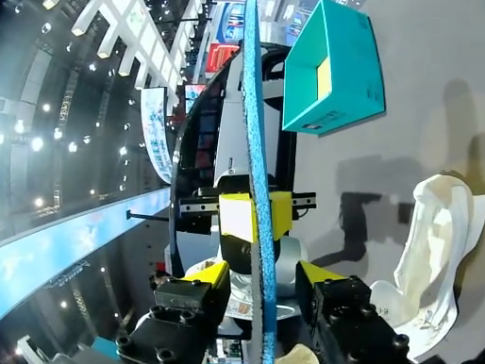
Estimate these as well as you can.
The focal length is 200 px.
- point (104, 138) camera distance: 5.176 metres
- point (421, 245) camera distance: 0.151 metres
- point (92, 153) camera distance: 4.798 metres
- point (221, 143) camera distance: 2.552 metres
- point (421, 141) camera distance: 0.232 metres
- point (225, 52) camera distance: 6.042 metres
